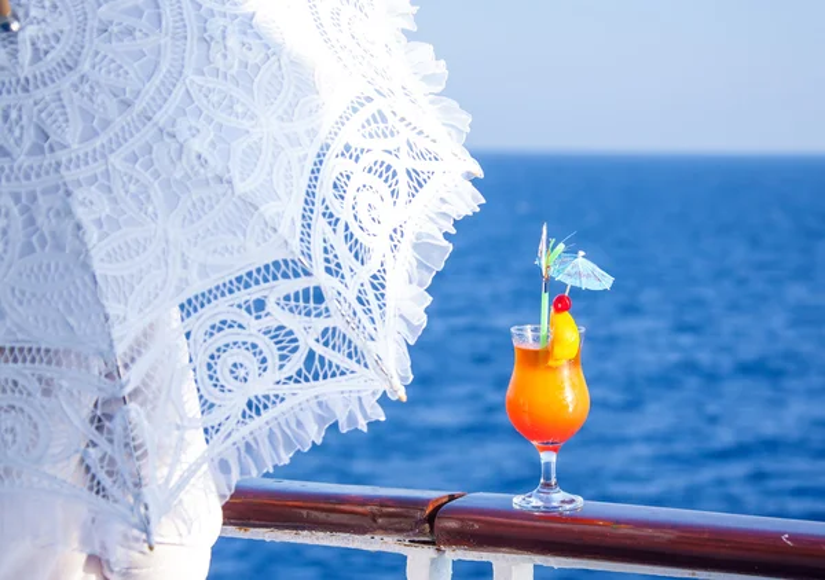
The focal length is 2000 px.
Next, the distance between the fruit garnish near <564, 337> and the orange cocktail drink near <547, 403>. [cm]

7 cm.

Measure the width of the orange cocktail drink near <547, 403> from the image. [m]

0.08 m.

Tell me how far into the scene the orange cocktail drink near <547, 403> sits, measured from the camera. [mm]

2087 mm.

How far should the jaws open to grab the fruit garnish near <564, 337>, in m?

0.03 m.

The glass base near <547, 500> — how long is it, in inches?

3 in.

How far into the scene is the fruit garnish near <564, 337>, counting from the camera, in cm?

208 cm.

